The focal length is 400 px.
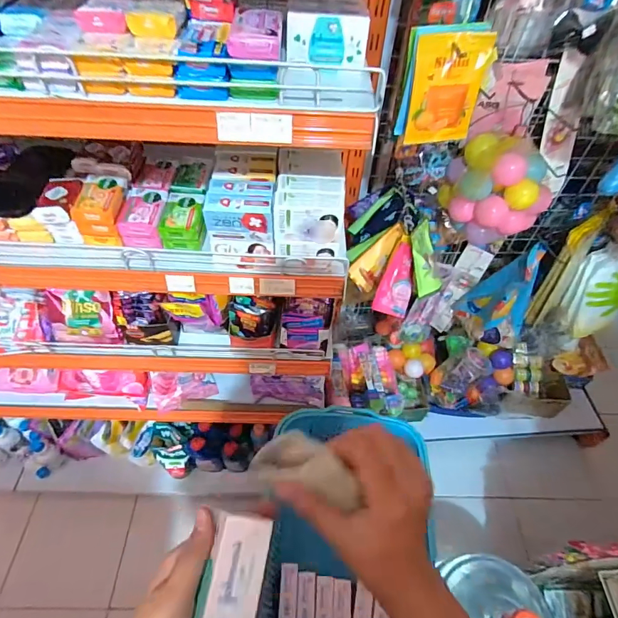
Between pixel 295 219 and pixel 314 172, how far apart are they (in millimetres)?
82

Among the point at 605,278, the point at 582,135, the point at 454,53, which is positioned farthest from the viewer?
the point at 605,278

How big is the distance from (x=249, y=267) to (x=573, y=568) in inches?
36.72

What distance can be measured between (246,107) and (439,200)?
1.922 ft

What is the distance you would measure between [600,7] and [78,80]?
813mm

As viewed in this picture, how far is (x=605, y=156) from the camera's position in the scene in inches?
37.63

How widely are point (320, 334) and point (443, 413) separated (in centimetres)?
70.1

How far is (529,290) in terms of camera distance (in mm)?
1053

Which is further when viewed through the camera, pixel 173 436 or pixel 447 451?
pixel 447 451

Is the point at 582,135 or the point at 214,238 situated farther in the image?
the point at 582,135

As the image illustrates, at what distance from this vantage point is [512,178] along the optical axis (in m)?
0.745

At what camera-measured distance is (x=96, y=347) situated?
80.5 centimetres

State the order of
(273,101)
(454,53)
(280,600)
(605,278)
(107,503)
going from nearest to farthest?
(273,101) → (454,53) → (280,600) → (605,278) → (107,503)

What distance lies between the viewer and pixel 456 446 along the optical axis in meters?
1.330

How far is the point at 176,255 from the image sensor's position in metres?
0.608

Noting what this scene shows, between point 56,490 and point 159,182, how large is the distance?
1092mm

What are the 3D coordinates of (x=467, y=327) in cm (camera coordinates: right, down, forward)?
(46.9, 5.6, 119.0)

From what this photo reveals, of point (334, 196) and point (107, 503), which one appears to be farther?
point (107, 503)

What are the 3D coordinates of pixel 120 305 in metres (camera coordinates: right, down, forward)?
(-0.351, -0.006, 0.750)

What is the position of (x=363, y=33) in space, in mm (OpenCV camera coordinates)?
(60, -304, 443)

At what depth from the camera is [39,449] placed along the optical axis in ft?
3.744

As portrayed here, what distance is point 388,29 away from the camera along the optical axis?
0.696 m

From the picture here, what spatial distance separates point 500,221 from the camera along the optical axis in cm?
79.6
